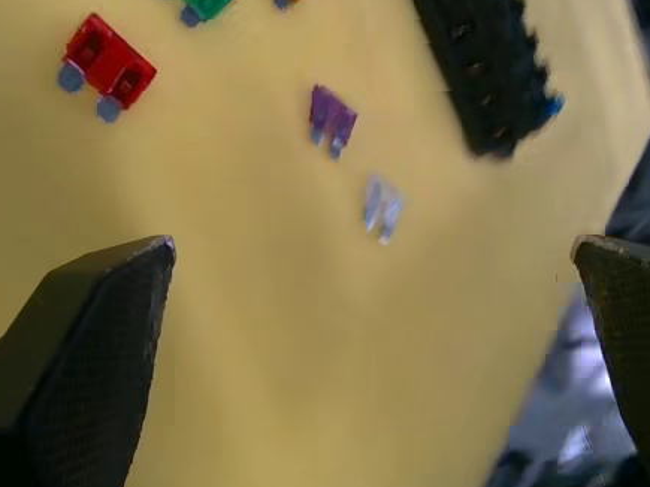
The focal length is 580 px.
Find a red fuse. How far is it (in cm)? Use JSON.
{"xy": [100, 60], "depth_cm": 13.1}
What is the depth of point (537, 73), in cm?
26.7
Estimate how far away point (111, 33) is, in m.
0.133
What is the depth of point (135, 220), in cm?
13.4
